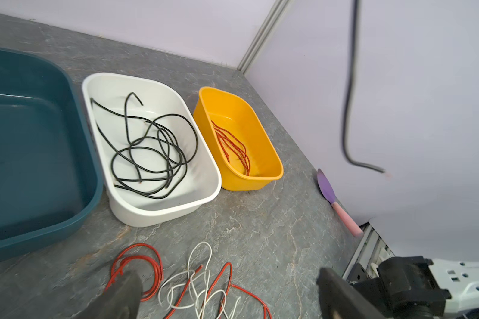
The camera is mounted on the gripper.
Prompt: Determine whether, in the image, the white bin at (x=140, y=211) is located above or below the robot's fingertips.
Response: Above

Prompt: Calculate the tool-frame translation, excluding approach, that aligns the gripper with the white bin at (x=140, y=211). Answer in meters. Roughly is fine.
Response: Left: 0.09 meters; down: 0.06 meters

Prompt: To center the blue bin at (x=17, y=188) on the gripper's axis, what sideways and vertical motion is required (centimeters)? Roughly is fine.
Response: Left: 24 centimeters; down: 4 centimeters

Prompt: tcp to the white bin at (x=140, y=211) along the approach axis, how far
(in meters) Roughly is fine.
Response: 0.13 meters

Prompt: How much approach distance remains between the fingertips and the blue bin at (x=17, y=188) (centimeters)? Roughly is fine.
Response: 14 centimeters

